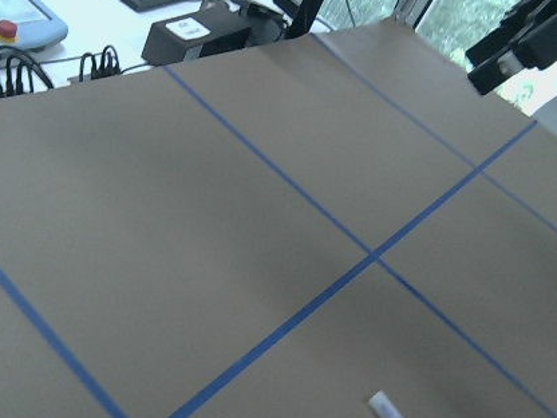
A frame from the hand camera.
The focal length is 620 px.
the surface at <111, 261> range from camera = 584 millimeters
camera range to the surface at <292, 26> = 1310 millimeters
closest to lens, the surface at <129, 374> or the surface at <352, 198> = The surface at <129, 374>
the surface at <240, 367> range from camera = 563 millimeters
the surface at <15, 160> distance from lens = 623 millimeters
